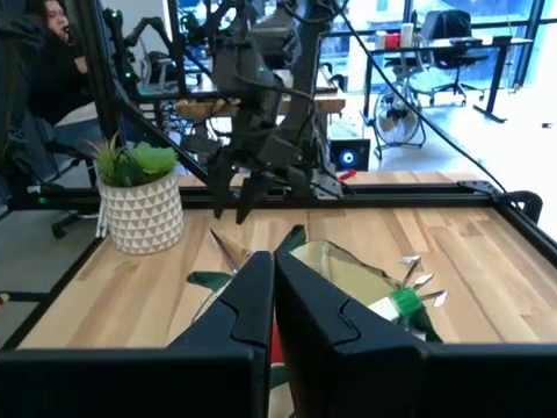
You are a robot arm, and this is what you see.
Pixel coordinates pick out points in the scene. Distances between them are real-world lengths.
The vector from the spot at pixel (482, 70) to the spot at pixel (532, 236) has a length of 4.178 m.
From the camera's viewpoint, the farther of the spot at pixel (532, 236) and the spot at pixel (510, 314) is the spot at pixel (532, 236).
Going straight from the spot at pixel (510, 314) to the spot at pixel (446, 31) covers 4.265 m.
